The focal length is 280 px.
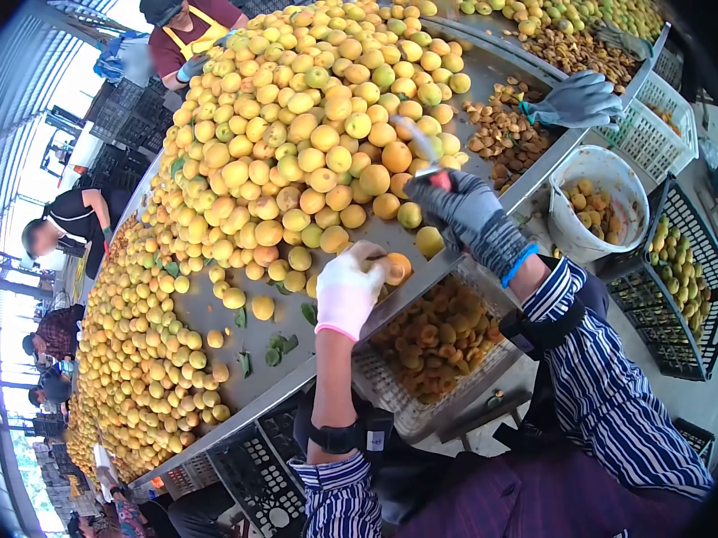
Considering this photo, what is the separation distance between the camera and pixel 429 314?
68.7cm

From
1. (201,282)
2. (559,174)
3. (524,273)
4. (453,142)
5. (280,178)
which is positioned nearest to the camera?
(524,273)

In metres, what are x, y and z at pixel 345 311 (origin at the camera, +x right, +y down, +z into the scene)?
(-0.015, 0.046, 0.296)

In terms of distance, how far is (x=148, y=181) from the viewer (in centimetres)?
84.2

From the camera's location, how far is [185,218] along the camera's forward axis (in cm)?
54.6

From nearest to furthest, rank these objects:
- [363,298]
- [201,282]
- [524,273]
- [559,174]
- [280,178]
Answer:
1. [524,273]
2. [363,298]
3. [280,178]
4. [559,174]
5. [201,282]

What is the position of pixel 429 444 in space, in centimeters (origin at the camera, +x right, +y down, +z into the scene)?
(21.8, 52.8, 69.3)

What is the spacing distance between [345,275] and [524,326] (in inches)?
8.47

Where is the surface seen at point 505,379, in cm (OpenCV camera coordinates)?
(42.6, 31.4, 66.8)

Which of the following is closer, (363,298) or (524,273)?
(524,273)

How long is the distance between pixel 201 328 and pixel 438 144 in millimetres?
651

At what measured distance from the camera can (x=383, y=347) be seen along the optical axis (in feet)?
2.53

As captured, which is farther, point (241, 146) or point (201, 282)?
point (201, 282)

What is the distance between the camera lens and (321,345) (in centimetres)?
30.1

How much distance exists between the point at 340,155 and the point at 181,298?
0.58 m

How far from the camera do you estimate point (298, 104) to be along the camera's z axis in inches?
16.50

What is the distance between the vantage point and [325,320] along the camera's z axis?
0.30 m

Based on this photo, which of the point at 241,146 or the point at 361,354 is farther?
the point at 361,354

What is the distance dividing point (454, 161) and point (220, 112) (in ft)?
1.52

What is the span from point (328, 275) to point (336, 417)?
167mm

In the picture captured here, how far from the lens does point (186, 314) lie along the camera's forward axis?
0.62 m

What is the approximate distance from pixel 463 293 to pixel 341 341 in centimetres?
47.5

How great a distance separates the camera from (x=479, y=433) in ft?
2.13
